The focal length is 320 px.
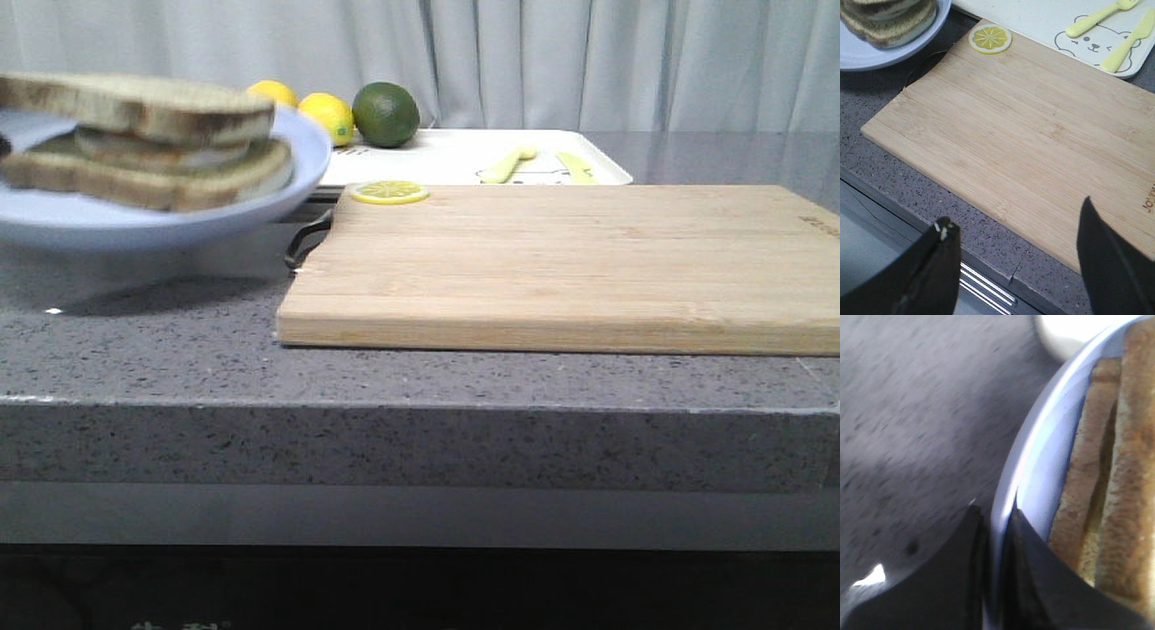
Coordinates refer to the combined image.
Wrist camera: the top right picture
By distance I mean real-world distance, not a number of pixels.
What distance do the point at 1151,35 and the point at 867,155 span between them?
42.4 centimetres

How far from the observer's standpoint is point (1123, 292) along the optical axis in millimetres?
74

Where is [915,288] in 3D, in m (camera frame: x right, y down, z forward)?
(-0.018, 0.029, 0.074)

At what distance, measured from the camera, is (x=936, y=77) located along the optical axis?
0.408 metres

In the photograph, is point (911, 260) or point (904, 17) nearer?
point (911, 260)

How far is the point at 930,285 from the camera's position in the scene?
0.085 m

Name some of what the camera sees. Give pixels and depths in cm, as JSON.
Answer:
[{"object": "lemon slice", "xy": [991, 39], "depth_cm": 44.0}]

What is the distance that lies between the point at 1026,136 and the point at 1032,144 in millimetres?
12

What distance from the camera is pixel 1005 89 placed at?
0.399 metres

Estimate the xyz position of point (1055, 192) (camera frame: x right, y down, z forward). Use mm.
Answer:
(59, 36, 327)

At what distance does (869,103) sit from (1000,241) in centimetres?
23.7

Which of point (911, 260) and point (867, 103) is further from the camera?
point (867, 103)

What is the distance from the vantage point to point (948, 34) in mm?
475

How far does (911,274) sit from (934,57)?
406 millimetres

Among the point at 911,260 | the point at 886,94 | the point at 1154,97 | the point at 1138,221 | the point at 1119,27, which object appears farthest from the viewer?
the point at 1119,27

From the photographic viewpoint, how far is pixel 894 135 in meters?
0.366

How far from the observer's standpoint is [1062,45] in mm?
460

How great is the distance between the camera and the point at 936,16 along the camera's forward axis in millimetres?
449
